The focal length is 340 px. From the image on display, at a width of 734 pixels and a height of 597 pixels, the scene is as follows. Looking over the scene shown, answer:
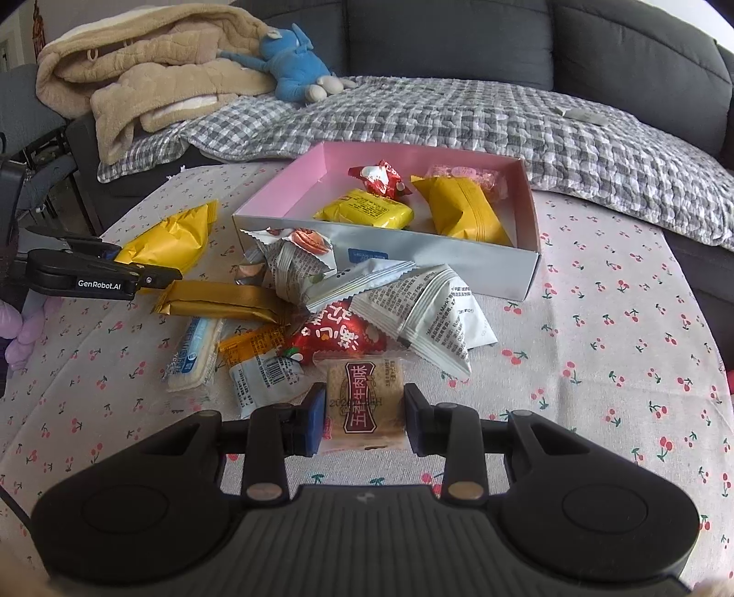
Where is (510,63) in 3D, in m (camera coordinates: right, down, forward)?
(0.370, -0.626, 0.629)

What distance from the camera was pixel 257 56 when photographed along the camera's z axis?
727mm

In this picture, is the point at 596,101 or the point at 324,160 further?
the point at 596,101

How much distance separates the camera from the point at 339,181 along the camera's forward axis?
1.335ft

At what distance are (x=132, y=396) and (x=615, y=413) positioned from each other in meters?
0.34

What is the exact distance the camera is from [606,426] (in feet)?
0.53

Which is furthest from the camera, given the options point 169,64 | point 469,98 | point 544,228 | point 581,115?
point 169,64

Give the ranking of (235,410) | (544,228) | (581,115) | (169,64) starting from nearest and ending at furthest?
(235,410)
(544,228)
(581,115)
(169,64)

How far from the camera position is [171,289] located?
22.7cm

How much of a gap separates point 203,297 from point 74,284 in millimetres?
96

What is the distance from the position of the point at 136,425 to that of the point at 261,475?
0.20 m

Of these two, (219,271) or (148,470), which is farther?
(219,271)

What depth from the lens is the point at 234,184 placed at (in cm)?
45.4

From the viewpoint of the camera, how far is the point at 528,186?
0.925 feet

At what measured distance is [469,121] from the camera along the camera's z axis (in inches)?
15.40

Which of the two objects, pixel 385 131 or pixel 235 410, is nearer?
pixel 235 410

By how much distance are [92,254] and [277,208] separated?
196mm

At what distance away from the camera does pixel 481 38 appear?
0.62m

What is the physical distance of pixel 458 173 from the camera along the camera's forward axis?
1.102 feet

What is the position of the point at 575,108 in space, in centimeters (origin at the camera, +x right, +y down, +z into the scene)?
(42.2, -40.6, 49.2)

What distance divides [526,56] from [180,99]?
2.805 feet

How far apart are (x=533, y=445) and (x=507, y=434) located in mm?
16

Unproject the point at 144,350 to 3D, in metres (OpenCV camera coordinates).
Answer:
(-0.185, 0.032, 0.244)
